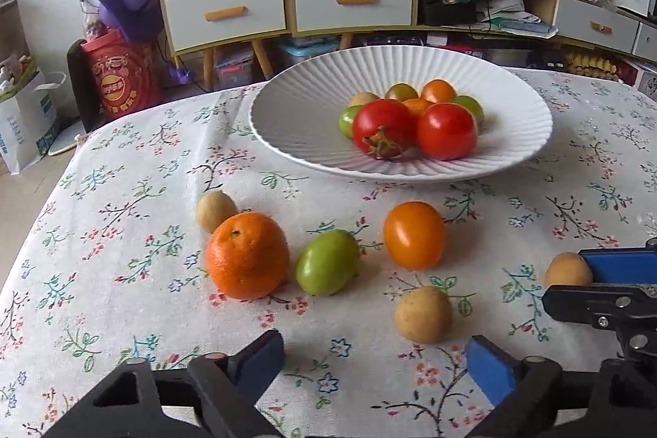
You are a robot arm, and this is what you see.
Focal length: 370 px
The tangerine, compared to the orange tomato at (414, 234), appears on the left side in the image.
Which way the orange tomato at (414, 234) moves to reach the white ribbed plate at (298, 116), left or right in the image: left.
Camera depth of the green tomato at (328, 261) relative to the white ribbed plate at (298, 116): closer.
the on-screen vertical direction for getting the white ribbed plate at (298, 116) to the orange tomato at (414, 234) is down
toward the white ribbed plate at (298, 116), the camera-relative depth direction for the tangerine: farther
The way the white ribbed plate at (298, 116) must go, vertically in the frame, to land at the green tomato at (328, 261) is down.
